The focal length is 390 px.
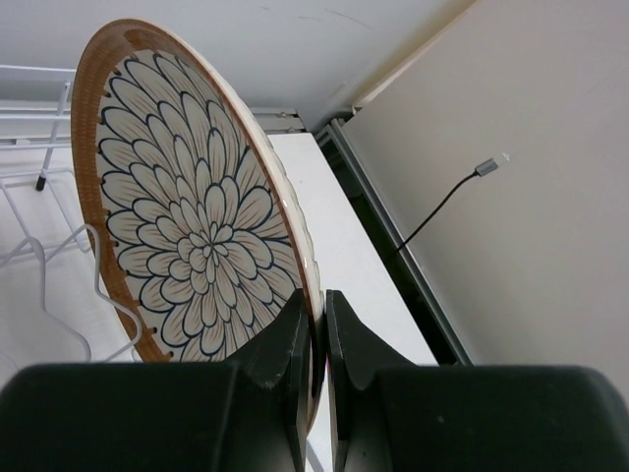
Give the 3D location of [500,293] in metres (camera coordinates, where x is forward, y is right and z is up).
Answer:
(0.729, 0.339, -0.100)

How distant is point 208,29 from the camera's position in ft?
1.37

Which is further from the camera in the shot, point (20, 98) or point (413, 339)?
point (413, 339)

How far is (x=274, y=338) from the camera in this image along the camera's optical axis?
92 mm

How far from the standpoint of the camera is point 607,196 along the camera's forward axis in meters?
0.59

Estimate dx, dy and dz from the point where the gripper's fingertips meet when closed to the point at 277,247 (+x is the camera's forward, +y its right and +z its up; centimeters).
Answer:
(3.7, -1.8, 1.8)

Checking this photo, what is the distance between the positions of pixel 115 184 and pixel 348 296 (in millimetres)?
351

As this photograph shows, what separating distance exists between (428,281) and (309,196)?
14.69 inches

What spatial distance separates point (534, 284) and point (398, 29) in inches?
19.80

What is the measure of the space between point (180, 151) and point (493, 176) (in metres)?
0.63

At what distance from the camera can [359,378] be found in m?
0.06

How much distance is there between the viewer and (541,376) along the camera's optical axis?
0.03 meters

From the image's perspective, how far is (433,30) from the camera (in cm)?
68.1

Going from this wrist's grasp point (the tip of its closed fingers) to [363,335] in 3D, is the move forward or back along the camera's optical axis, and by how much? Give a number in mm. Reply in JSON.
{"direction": "back", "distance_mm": 54}

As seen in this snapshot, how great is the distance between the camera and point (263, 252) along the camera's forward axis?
7.54 inches

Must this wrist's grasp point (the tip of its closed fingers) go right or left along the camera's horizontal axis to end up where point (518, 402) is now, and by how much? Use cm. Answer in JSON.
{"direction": "right", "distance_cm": 1.9}

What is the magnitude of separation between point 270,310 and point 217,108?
99 mm

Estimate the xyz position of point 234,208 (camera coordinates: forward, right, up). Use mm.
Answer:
(193, -43, 16)

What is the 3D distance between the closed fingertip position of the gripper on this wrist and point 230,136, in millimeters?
83

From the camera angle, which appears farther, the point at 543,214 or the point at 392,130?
the point at 392,130

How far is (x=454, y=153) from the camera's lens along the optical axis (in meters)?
0.72

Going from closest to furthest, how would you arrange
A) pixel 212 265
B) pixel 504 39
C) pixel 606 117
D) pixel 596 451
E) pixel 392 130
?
pixel 596 451 → pixel 212 265 → pixel 606 117 → pixel 504 39 → pixel 392 130

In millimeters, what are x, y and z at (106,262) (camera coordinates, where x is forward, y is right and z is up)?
(249, -140, -14)

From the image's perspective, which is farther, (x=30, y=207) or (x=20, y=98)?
(x=20, y=98)

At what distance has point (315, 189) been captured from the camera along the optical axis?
578 mm

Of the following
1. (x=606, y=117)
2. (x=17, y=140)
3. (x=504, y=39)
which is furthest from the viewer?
(x=504, y=39)

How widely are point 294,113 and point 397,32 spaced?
0.22 m
